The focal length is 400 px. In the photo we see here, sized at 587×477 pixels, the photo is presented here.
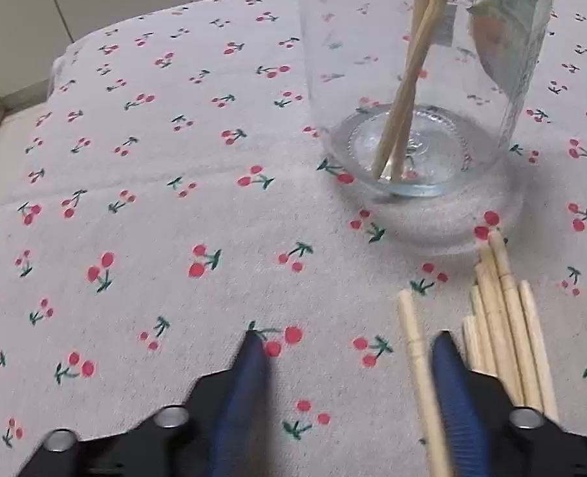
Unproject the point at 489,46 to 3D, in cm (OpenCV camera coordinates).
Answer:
(5.2, -5.4, 9.1)

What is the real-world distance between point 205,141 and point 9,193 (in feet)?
0.397

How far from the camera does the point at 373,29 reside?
0.325 ft

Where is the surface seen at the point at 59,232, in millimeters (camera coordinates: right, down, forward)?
(-110, -3, 163)

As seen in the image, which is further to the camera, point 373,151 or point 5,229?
point 5,229

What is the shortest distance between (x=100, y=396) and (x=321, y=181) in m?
0.119

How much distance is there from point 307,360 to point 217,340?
0.031m

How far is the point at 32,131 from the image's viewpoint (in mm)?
210

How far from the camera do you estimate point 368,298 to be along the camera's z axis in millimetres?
132

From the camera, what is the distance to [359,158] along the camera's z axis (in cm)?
14.4

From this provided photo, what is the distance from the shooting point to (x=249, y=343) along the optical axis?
0.115 m

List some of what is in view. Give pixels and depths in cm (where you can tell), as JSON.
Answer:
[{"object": "clear glass jar", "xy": [429, 79]}, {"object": "cherry-print tablecloth", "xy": [141, 221], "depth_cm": 16.0}]

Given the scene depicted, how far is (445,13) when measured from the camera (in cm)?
8.6

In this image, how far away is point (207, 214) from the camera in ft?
0.519

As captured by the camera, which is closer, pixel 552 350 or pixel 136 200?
pixel 552 350

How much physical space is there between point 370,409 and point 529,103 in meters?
0.171

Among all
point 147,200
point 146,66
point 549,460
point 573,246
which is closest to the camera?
point 549,460

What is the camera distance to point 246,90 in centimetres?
20.0
